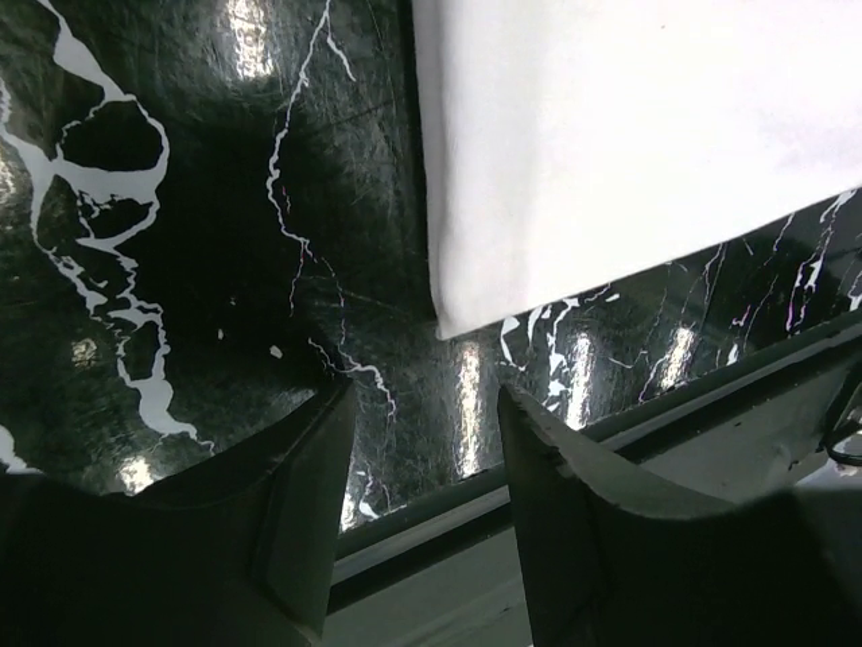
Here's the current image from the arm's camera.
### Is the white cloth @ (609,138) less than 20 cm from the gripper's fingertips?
yes

